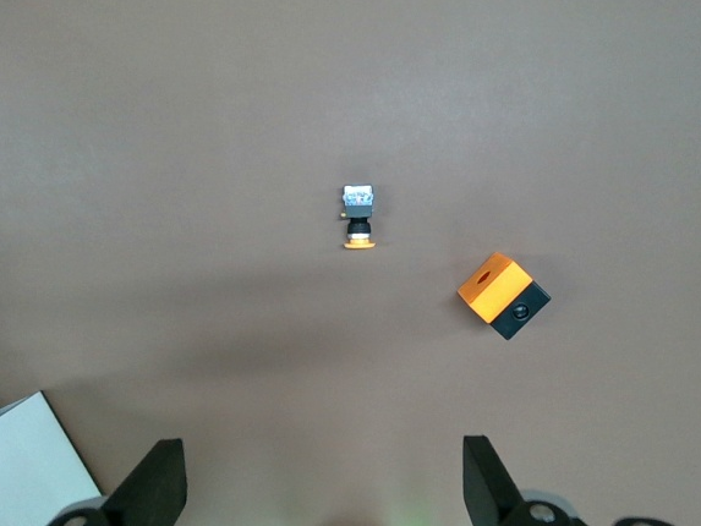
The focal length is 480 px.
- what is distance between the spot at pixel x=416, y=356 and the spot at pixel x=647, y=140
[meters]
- 0.396 m
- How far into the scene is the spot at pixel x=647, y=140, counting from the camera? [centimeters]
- 57.7 cm
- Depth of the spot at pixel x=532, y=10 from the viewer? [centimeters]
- 55.4 cm
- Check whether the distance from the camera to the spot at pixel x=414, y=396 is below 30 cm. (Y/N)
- N
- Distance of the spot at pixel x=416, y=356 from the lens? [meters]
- 0.634 m
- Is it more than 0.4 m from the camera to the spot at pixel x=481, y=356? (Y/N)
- Y
